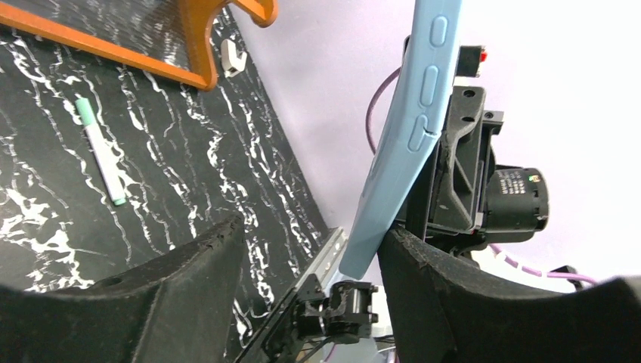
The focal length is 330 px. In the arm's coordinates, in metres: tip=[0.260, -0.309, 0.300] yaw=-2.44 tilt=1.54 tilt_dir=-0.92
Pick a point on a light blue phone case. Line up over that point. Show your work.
Light blue phone case: at (415, 120)
Going straight down, the gripper lands at: (23, 310)
Gap right in the picture ~ -0.036 m (measured parallel to the ground, though from here the point appears right of the landing spot)
Gap up in the picture ~ 0.001 m
Picture right, in the arm's axes = (cos(yaw), sin(yaw)) = (cos(-2.44), sin(-2.44)) = (-0.764, -0.645)
Picture up, in the arm's axes = (-sin(yaw), cos(yaw)) = (0.645, -0.764)
Move = gap right * picture right + gap up * picture up = -0.036 * (-0.764, -0.645) + 0.001 * (0.645, -0.764) = (0.028, 0.022) m
Goal = tip + move = (0.260, -0.309) + (0.028, 0.022) = (0.288, -0.287) m
Distance to move = sqrt(0.028**2 + 0.022**2) = 0.036 m
Already lined up (within 0.02 m)? 0.036 >= 0.02, so no
